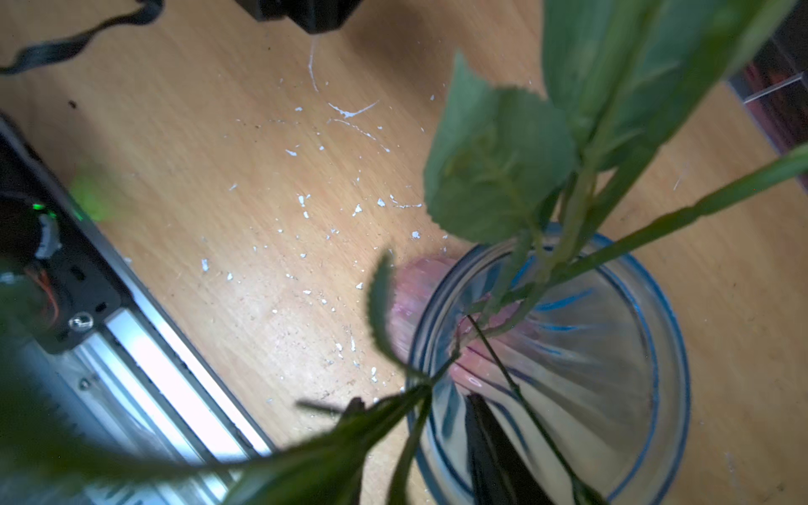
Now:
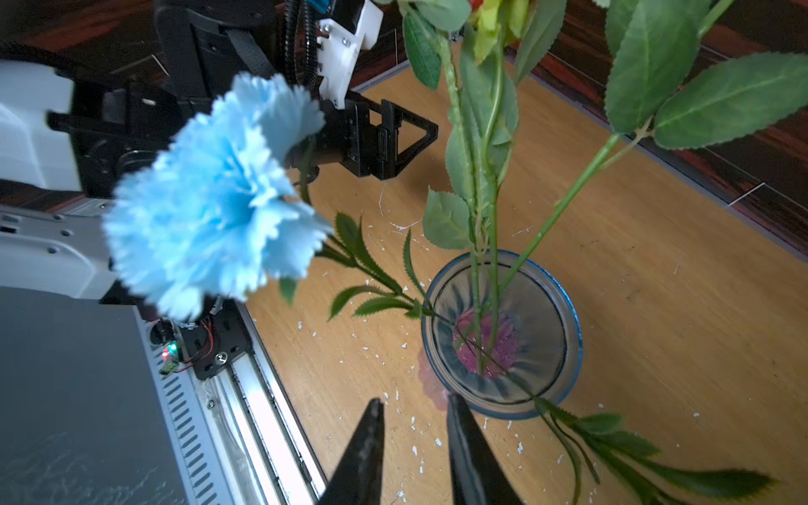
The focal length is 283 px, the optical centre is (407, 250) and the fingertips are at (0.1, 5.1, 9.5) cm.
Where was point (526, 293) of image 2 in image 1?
[586, 290]
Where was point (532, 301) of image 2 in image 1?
[594, 304]
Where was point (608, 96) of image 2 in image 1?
out of view
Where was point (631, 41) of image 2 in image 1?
out of view
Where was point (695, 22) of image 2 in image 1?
out of view
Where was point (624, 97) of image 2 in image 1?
out of view
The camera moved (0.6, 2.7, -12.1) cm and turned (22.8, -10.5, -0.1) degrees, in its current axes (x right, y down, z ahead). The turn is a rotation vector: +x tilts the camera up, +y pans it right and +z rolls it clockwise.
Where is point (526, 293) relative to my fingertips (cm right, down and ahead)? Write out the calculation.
In image 1: (586, 290)
Lens distortion: small
With the camera's turn undone = (586, 290) rotated by (-22.8, 10.5, 0.1) degrees = (711, 439)
Parallax in x = 711 − 526 = 185 px
Pixels from centre = 711 − 407 = 304 px
Depth = (focal length × move right − pixels from centre × move ahead) / parallax = (283 × 0.6 − 304 × (-12.1)) / 185 = (169.8 − (-3678.4)) / 185 = 3848.2 / 185 = 20.8 cm
Right of the camera ≈ 8.7 cm
Down from the camera ≈ 2.9 cm
From the fingertips = (right, down, depth) − fingertips = (8.7, 2.9, 20.8) − (0.1, 5.1, 9.5) = (8.6, -2.2, 11.3) cm
Would closing now pinch that exact spot? no
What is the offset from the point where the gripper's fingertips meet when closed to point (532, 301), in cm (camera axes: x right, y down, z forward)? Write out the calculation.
In image 1: (594, 304)
Lens distortion: small
With the camera's turn undone = (594, 304) rotated by (-22.8, 10.5, 0.1) degrees = (732, 463)
Parallax in x = 732 − 532 = 200 px
Pixels from centre = 732 − 407 = 325 px
Depth = (focal length × move right − pixels from centre × move ahead) / parallax = (283 × 0.6 − 325 × (-12.1)) / 200 = (169.8 − (-3932.5)) / 200 = 4102.3 / 200 = 20.5 cm
Right of the camera ≈ 9.1 cm
Down from the camera ≈ 3.5 cm
From the fingertips = (right, down, depth) − fingertips = (9.1, 3.5, 20.5) − (0.1, 5.1, 9.5) = (9.0, -1.6, 11.0) cm
Would closing now pinch that exact spot? no
